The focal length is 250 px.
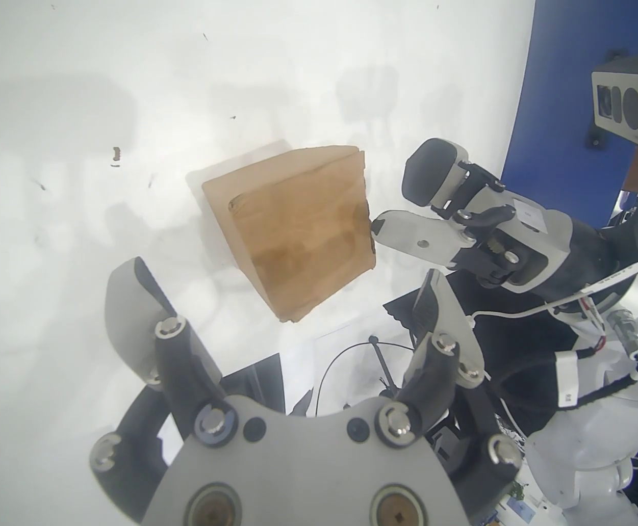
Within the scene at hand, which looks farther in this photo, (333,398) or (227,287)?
(333,398)

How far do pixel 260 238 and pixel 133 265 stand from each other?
0.172ft

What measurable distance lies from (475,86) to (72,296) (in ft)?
1.492

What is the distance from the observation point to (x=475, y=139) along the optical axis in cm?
33.1

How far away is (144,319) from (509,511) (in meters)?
3.035

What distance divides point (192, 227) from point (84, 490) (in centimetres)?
28.2

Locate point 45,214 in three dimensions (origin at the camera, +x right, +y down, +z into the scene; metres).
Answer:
(-0.160, -0.028, 0.126)

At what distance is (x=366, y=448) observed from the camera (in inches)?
2.17

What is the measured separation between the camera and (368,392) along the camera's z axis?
1893mm

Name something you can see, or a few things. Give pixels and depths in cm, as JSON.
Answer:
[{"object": "brown carton", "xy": [294, 236], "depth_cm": 12.5}]

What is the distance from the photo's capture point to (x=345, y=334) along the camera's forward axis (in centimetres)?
149.0

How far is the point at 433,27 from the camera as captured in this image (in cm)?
22.6

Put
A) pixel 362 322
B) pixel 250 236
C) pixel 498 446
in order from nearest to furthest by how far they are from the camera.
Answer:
pixel 498 446 < pixel 250 236 < pixel 362 322

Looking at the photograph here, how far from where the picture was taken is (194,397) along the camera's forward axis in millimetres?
59

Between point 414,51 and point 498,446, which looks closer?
point 498,446

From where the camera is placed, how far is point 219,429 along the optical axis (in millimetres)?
56

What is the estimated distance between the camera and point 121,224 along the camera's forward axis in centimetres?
15.0

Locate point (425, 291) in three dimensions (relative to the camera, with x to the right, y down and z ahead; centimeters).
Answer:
(4.8, 1.3, 11.1)
